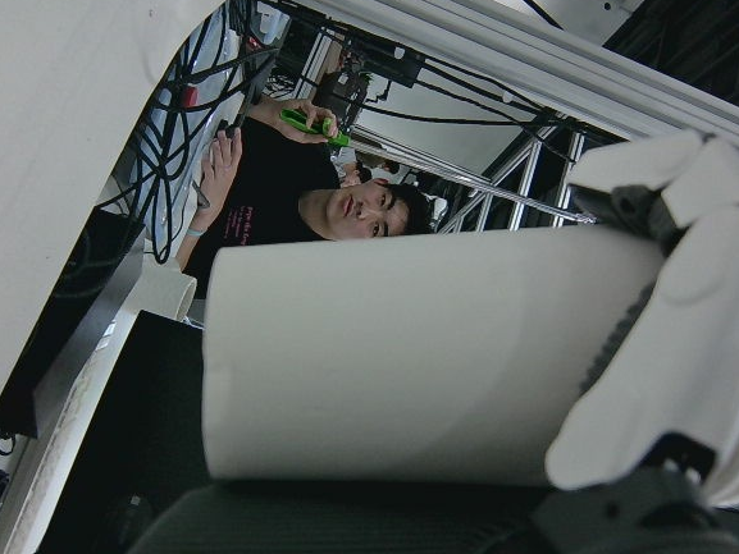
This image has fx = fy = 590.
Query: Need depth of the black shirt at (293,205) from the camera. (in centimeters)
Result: 141 cm.
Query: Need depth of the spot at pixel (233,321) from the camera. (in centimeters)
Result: 11 cm.
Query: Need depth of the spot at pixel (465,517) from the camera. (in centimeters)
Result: 10 cm.
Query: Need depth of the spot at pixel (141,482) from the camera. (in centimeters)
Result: 57 cm.
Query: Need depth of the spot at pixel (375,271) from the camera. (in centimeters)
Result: 12 cm.
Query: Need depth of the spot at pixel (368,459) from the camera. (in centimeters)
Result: 11 cm.
